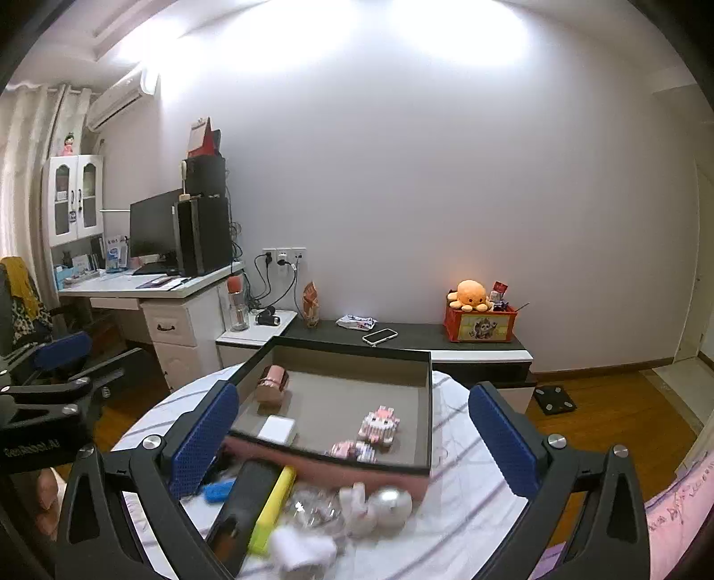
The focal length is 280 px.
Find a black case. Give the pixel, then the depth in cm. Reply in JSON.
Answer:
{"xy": [241, 504], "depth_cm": 20.3}

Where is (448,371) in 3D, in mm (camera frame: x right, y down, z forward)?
(411, 280, 1095)

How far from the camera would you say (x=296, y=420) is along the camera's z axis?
13.86 inches

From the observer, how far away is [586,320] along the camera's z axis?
4.159ft

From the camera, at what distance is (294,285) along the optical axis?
1.43 m

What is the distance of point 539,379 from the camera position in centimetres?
141.7

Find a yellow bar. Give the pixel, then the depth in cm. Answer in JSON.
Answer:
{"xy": [273, 509], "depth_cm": 20.2}

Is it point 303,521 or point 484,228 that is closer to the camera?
point 303,521

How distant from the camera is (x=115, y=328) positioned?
1.71 metres

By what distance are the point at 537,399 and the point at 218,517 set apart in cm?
166.3

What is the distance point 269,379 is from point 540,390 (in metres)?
1.63

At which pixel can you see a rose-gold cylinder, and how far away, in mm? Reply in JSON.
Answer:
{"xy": [272, 384], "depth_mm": 379}

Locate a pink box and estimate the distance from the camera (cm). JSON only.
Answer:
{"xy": [417, 402], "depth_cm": 38.7}

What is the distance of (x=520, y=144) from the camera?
1.03 m

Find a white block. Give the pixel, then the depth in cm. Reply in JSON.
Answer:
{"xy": [277, 428], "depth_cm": 30.7}

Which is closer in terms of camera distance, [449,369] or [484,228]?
[449,369]

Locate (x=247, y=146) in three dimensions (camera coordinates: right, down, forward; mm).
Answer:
(-554, -846, 1211)

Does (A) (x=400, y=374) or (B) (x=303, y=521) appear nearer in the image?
(B) (x=303, y=521)

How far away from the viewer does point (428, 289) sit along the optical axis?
1355 mm

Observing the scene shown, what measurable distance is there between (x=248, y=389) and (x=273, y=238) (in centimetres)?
111.1

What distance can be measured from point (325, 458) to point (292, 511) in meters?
0.07

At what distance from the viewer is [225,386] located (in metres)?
0.10
